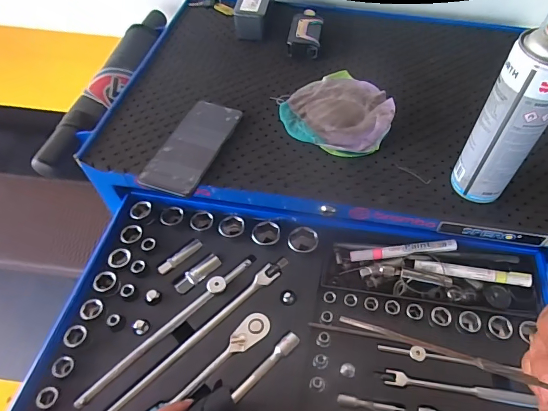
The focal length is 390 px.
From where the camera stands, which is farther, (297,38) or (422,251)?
(297,38)

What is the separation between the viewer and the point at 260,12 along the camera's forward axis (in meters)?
0.67

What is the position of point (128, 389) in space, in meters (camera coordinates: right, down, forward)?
(-0.161, 0.207, 0.450)

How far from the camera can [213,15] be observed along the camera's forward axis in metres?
0.75

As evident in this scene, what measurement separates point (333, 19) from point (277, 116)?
0.25 metres

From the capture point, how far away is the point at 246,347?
0.46m

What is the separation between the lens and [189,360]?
1.515 feet

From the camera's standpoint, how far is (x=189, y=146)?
0.54 meters

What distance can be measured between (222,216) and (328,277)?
0.17m

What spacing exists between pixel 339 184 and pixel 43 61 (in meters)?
1.53

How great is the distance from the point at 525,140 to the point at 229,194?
38.8 centimetres

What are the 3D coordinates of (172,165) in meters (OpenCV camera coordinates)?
(-0.128, -0.051, 0.514)

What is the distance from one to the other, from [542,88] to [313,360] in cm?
36.6

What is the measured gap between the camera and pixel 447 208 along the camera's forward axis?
1.544ft

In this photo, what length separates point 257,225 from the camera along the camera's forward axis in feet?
1.80

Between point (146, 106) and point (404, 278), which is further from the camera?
point (146, 106)

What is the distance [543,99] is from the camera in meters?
0.34

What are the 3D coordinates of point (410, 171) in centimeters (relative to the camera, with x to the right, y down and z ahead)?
(18.2, -4.4, 50.5)

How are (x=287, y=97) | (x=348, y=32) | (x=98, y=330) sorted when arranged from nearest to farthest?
(x=98, y=330), (x=287, y=97), (x=348, y=32)

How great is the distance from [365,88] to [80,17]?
1279mm

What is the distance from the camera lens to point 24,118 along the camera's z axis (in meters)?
1.61

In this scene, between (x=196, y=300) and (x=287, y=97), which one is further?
(x=287, y=97)

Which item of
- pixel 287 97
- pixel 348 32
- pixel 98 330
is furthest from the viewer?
pixel 348 32
